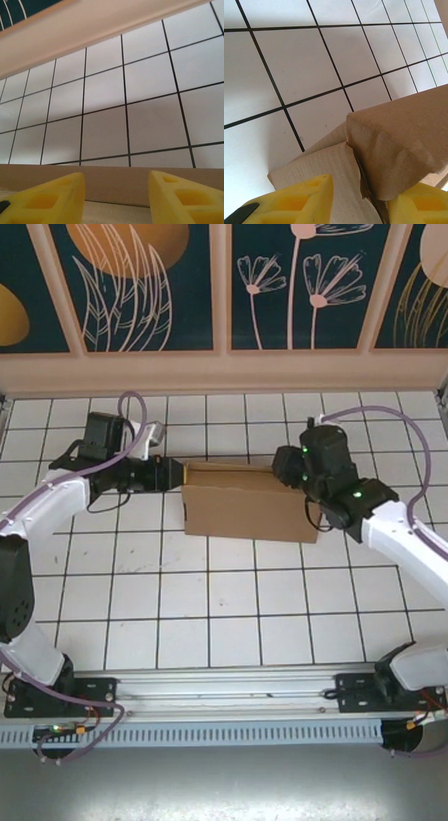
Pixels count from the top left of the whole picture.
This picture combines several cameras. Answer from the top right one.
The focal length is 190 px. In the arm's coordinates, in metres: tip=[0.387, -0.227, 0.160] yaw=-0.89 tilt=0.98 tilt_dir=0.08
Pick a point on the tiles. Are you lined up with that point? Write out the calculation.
Tiles: pixel (276, 71)
Going straight down, the gripper lands at: (359, 183)
Offset right in the picture ≈ -0.010 m
Offset up in the picture ≈ 0.126 m
Picture right, in the arm's axes = (cos(yaw), sin(yaw)) = (cos(-0.89), sin(-0.89)) = (0.629, -0.777)
Picture up, in the arm's axes = (-sin(yaw), cos(yaw)) = (0.777, 0.629)
Move = offset right × picture right + offset up × picture up = -0.010 × (0.629, -0.777) + 0.126 × (0.777, 0.629) = (0.092, 0.087) m
Target = tip + move = (0.387, -0.227) + (0.092, 0.087) = (0.479, -0.140) m
Length of the move = √(0.092² + 0.087²) = 0.127 m
Lined up (within 0.02 m)? 0.127 ≥ 0.02, so no
